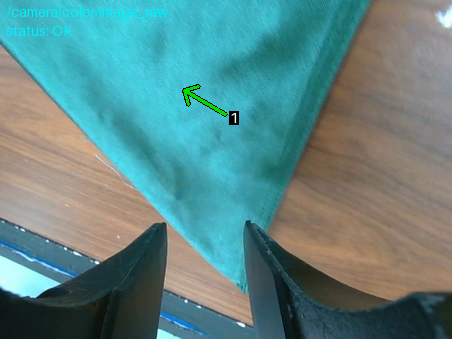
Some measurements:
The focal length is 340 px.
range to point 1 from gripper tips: 6.1 cm
